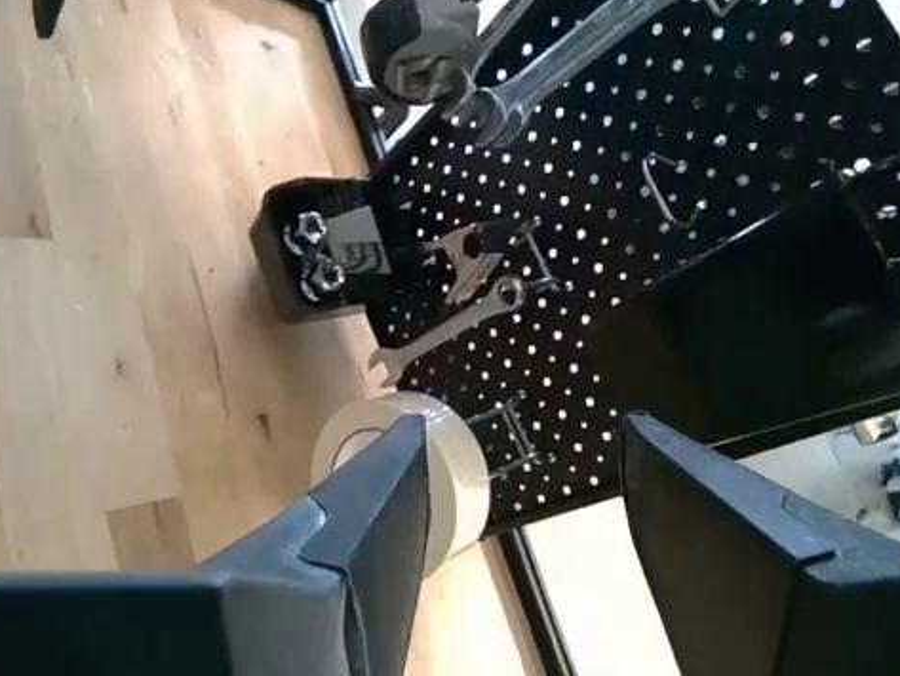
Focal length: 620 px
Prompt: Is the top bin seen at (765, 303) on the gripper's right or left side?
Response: right

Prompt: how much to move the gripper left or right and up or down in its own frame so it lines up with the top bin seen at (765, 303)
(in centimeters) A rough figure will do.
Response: 11 cm to the right / 2 cm down

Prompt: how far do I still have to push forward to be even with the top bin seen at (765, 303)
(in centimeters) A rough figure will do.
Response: 15 cm

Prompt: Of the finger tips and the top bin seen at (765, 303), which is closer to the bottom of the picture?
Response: the finger tips

